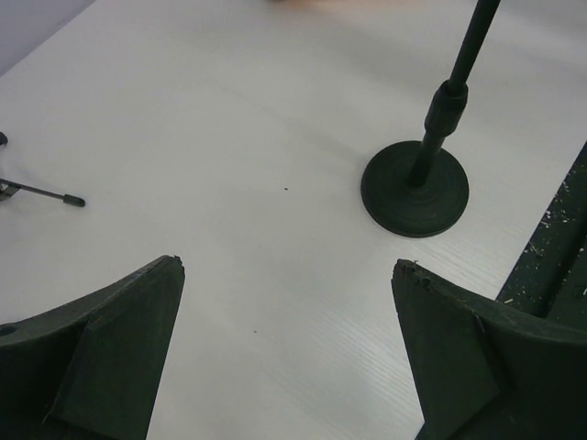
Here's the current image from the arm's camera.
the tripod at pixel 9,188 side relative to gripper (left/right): left
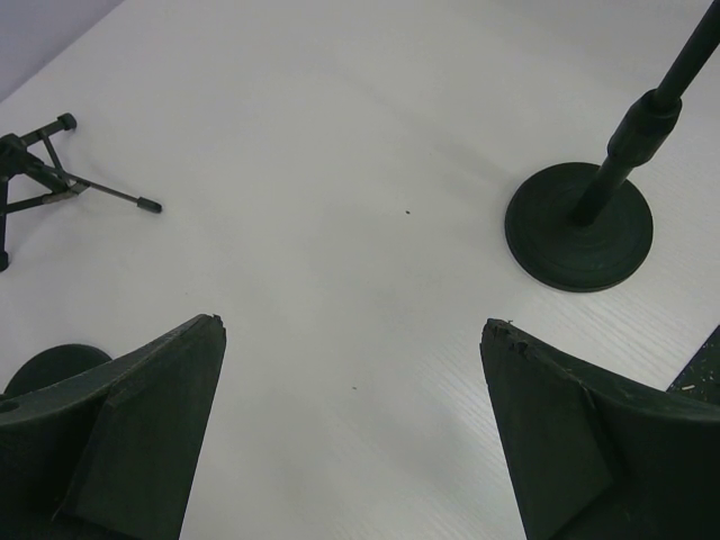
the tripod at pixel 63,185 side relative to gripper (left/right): left
